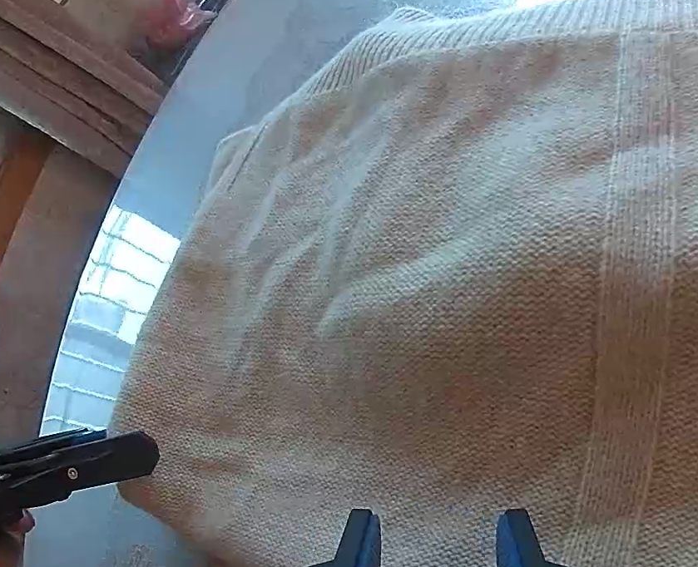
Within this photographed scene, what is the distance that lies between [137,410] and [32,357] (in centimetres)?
137.6

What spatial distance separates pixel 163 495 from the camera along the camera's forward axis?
0.690 ft

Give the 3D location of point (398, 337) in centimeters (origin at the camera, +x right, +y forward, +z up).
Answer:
(1.6, 16.4, -1.8)

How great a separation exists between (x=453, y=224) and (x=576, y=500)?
0.314 feet

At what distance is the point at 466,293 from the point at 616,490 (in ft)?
0.235

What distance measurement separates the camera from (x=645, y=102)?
0.136m

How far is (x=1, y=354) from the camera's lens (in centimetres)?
124.8

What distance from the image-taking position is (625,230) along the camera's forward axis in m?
0.122

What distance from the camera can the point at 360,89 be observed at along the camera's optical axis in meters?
0.241

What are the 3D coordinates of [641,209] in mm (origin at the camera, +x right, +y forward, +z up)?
(77, 121, 24)

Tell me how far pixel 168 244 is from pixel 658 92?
14.54 inches

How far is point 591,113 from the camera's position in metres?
0.148

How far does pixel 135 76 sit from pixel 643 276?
1.585 m

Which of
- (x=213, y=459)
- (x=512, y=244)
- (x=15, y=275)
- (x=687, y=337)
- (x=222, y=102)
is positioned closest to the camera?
(x=687, y=337)

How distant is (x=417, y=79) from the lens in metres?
0.214

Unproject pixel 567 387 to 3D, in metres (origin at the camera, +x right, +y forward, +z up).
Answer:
(0.058, 0.124, -0.026)

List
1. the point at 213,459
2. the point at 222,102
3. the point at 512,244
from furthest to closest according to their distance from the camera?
the point at 222,102 > the point at 213,459 > the point at 512,244

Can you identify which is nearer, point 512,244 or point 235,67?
point 512,244

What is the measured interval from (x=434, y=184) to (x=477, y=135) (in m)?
0.025

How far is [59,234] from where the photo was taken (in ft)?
4.609

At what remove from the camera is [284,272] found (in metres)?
0.219

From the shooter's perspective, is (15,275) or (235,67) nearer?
(235,67)

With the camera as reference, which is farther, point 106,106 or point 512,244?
point 106,106
